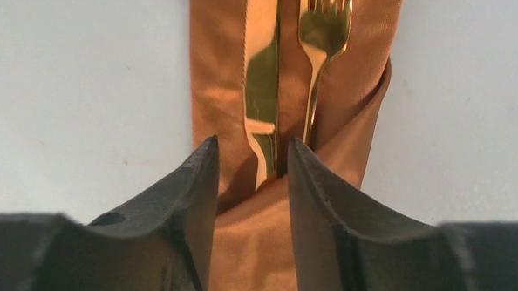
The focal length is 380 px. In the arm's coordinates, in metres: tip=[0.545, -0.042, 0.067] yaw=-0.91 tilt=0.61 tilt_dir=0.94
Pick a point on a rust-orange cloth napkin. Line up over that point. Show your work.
Rust-orange cloth napkin: pixel (252, 286)
Where the gripper would land: (268, 112)
Gap right in the image ≈ -0.007 m
Gap up in the image ≈ -0.107 m
Image right, in the arm's axes = (cos(yaw), sin(yaw)) = (cos(-0.91), sin(-0.91)) = (0.614, -0.790)
Image up, in the arm's axes = (-sin(yaw), cos(yaw)) = (0.790, 0.614)
Move = gap right * image right + gap up * image up = -0.007 * (0.614, -0.790) + (-0.107) * (0.790, 0.614) = (-0.089, -0.060) m
Goal = tip + move = (0.545, -0.042) + (-0.089, -0.060) = (0.456, -0.102) m
Length of the move = sqrt((-0.089)^2 + (-0.060)^2) = 0.107 m
Lined up already (within 0.02 m)? 0.107 >= 0.02, so no
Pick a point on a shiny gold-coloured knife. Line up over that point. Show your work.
Shiny gold-coloured knife: pixel (262, 29)
Where the gripper would land: (268, 112)
Gap right in the image ≈ -0.002 m
Gap up in the image ≈ 0.041 m
Image right, in the arm's axes = (cos(yaw), sin(yaw)) = (cos(-0.91), sin(-0.91)) = (0.614, -0.790)
Image up, in the arm's axes = (-sin(yaw), cos(yaw)) = (0.790, 0.614)
Move = gap right * image right + gap up * image up = -0.002 * (0.614, -0.790) + 0.041 * (0.790, 0.614) = (0.031, 0.027) m
Goal = tip + move = (0.545, -0.042) + (0.031, 0.027) = (0.576, -0.015) m
Length of the move = sqrt(0.031^2 + 0.027^2) = 0.041 m
Lined up already (within 0.02 m)? 0.041 >= 0.02, so no
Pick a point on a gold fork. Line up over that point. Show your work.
Gold fork: pixel (323, 9)
Where the gripper would land: (268, 112)
Gap right in the image ≈ 0.025 m
Gap up in the image ≈ 0.050 m
Image right, in the arm's axes = (cos(yaw), sin(yaw)) = (cos(-0.91), sin(-0.91)) = (0.614, -0.790)
Image up, in the arm's axes = (-sin(yaw), cos(yaw)) = (0.790, 0.614)
Move = gap right * image right + gap up * image up = 0.025 * (0.614, -0.790) + 0.050 * (0.790, 0.614) = (0.055, 0.011) m
Goal = tip + move = (0.545, -0.042) + (0.055, 0.011) = (0.600, -0.031) m
Length of the move = sqrt(0.055^2 + 0.011^2) = 0.056 m
Lined up already (within 0.02 m)? 0.056 >= 0.02, so no
